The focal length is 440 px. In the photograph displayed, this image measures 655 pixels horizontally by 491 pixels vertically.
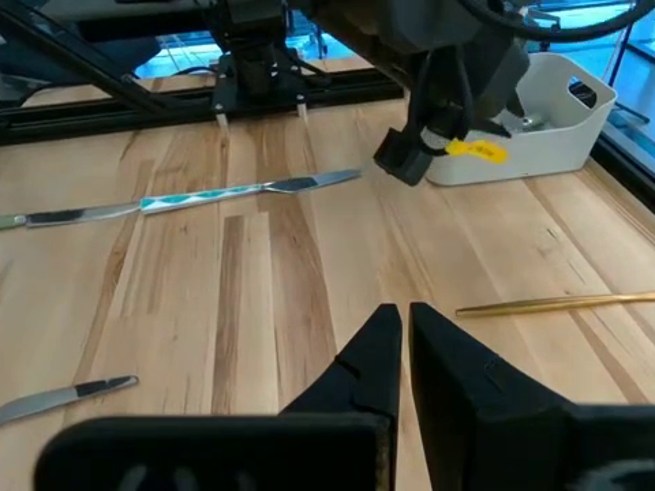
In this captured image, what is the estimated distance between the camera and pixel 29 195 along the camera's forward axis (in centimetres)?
50.9

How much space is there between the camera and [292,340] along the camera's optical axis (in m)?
0.33

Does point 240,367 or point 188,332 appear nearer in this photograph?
point 240,367

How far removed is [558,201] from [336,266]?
0.23 meters

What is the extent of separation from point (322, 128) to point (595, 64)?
298.9 centimetres

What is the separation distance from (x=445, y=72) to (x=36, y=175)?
49.0 cm

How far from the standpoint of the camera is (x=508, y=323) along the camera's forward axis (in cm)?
32.3

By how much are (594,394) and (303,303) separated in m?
0.22

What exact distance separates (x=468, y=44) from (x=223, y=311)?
0.26 metres

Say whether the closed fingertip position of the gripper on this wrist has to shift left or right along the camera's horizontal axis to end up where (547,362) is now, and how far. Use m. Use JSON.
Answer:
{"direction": "right", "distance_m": 0.134}

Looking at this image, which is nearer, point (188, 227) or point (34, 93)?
point (188, 227)

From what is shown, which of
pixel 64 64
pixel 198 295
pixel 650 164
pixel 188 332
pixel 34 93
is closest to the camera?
pixel 188 332

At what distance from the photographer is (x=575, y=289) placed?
1.113 ft

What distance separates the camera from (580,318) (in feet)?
1.05

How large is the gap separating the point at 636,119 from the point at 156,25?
244.1 cm

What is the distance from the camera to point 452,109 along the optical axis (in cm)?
30.9

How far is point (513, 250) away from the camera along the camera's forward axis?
1.247ft

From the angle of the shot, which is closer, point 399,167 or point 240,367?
point 240,367

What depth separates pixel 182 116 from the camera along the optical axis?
1.990ft

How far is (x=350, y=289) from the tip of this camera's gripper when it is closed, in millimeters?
257

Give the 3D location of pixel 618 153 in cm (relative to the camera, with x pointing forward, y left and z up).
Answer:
(45.0, -31.3, 9.9)

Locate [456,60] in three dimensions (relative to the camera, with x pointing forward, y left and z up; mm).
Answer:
(275, -82, 118)

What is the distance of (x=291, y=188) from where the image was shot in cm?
47.7

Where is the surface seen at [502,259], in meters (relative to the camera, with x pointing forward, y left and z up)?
(0.373, -0.152, -0.012)

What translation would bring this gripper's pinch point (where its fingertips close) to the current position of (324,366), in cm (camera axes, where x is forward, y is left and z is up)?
(20.4, 2.1, -6.6)

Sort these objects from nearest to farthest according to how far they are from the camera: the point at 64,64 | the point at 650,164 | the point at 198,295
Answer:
the point at 198,295, the point at 650,164, the point at 64,64

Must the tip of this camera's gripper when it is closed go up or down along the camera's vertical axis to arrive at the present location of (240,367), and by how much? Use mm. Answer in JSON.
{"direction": "down", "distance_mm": 68}
